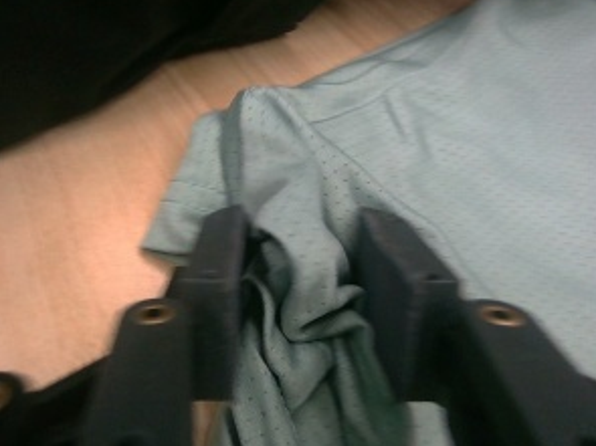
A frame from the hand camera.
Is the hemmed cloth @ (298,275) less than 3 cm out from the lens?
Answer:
No
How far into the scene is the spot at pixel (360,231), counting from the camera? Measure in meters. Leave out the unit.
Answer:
0.095
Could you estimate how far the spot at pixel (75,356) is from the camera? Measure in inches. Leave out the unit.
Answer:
3.8
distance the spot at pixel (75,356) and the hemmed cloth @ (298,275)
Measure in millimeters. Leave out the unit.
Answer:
56
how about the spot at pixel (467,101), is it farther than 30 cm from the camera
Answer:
No
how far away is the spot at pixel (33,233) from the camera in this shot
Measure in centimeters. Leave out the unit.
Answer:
11.1
